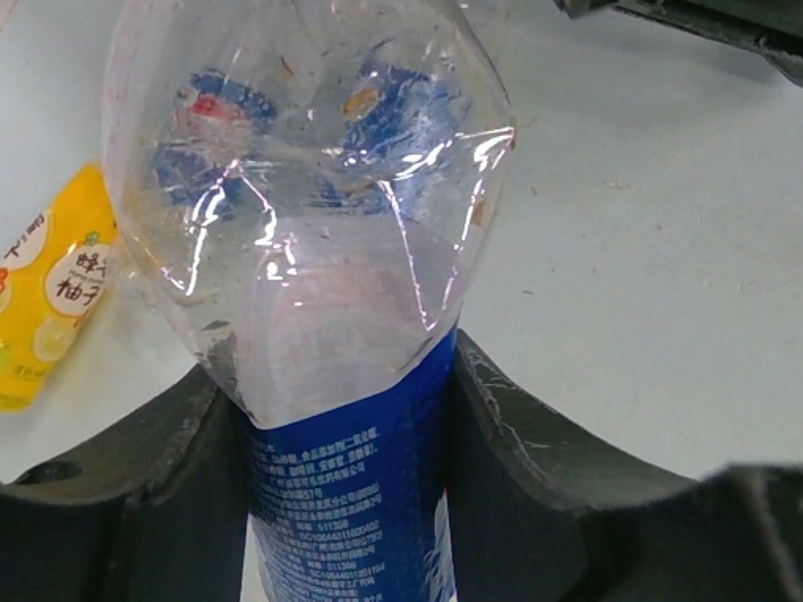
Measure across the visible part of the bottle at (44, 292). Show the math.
Actual size ≈ 6.2 cm
Opposite edges: (1, 262), (84, 320)
Size in the image = √((84 - 1)² + (320 - 262)²) = 101 px
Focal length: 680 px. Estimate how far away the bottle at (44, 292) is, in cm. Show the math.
Distance = focal length · actual size / size in the image = 680 · 6.2 / 101 = 41.7 cm
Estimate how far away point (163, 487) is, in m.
0.069
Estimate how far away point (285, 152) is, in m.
0.096
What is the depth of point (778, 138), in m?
0.302
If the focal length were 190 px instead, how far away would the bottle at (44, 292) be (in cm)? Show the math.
Distance = focal length · actual size / size in the image = 190 · 6.2 / 101 = 11.7 cm
